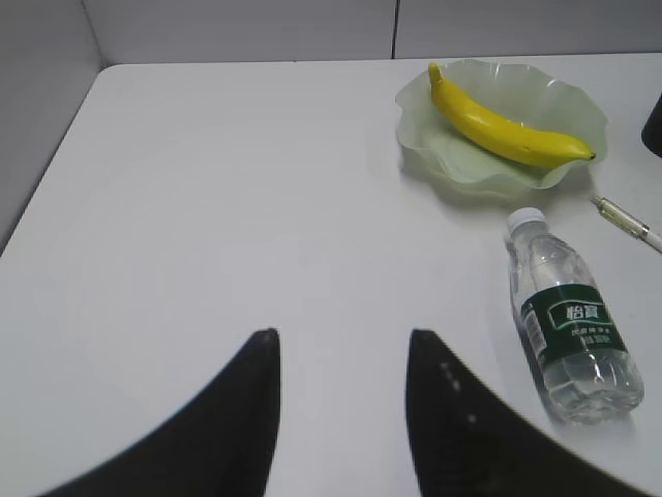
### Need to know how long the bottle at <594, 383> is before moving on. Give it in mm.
176 millimeters

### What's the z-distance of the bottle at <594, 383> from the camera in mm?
320 millimeters

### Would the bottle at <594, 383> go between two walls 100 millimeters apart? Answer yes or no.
yes

